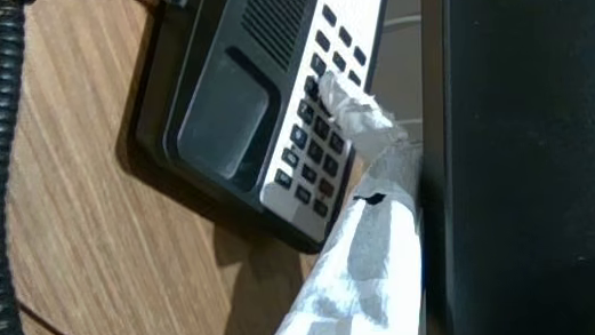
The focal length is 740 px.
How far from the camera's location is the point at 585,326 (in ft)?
0.289

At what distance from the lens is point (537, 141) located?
0.091m

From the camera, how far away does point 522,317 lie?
9.0 cm

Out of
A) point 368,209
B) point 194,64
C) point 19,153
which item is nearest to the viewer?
point 368,209

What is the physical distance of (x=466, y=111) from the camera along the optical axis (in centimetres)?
9.3

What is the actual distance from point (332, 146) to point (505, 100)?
14.32 inches

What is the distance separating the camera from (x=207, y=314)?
16.08 inches

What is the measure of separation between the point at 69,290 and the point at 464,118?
10.58 inches

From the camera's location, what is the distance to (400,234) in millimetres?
86

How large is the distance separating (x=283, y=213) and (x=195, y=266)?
0.054 m

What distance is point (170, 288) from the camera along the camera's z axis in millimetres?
387

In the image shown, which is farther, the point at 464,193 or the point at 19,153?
the point at 19,153

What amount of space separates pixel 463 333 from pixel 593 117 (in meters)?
0.032

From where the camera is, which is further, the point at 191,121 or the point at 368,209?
the point at 191,121

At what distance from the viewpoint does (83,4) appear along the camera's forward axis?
355 mm

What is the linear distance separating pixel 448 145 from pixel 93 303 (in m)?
0.275

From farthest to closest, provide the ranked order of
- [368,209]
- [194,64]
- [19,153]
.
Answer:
[194,64]
[19,153]
[368,209]

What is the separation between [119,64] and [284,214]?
0.113 m

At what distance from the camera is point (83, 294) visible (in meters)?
0.337

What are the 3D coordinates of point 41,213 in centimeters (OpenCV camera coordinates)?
(-9.7, 1.9, 32.2)

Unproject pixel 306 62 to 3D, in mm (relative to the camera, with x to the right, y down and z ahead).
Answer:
(8, -59, 429)

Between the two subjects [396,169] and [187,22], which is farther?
[187,22]

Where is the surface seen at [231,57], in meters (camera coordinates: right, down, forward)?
(-0.029, -0.053, 0.380)
